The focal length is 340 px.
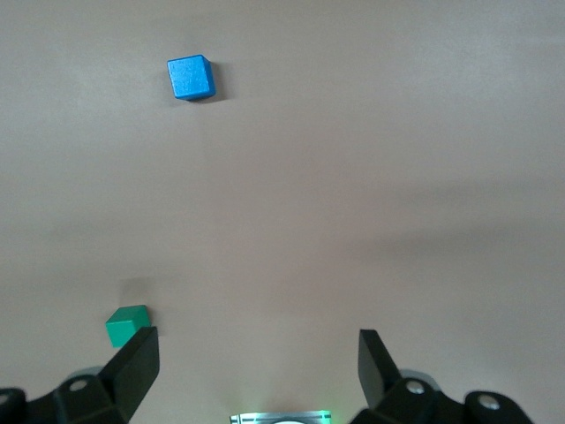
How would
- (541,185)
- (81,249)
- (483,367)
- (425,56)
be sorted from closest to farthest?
1. (425,56)
2. (541,185)
3. (81,249)
4. (483,367)

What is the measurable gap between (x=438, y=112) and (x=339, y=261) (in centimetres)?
27.9

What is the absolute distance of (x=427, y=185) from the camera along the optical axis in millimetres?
543

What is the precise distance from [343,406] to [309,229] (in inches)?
14.64

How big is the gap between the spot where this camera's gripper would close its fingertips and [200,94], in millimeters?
397

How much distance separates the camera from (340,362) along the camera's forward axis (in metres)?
0.63

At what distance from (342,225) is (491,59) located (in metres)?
0.33

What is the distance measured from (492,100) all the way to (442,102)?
0.07 meters

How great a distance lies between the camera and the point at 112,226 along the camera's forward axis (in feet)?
1.86

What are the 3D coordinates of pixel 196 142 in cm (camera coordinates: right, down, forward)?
(-13.7, -11.0, 52.9)

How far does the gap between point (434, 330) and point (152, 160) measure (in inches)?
22.39

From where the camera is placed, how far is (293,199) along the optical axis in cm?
55.1

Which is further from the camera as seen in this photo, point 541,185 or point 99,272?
point 99,272

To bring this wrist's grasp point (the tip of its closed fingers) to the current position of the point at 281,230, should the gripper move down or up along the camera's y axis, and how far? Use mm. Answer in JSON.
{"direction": "up", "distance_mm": 32}

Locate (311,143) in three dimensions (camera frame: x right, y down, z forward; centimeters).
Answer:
(4.1, -10.8, 52.7)

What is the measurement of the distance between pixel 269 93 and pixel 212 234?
24.3 centimetres

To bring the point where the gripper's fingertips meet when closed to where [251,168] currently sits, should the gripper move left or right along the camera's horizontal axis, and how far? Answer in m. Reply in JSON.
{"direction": "left", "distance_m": 0.042}

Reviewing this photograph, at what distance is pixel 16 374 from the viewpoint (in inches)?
25.55

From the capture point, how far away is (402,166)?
535 mm

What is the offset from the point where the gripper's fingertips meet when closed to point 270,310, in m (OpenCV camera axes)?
(-0.014, 0.113, 0.442)

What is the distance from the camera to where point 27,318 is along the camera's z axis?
0.62 m

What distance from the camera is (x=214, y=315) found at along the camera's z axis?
61.1cm

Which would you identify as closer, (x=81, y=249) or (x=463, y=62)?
(x=463, y=62)

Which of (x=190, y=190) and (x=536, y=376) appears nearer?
(x=190, y=190)

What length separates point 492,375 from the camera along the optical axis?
63.7cm

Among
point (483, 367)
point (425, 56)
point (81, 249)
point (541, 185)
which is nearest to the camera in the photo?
point (425, 56)

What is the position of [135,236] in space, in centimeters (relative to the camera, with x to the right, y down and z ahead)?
(-25.1, 3.8, 57.2)
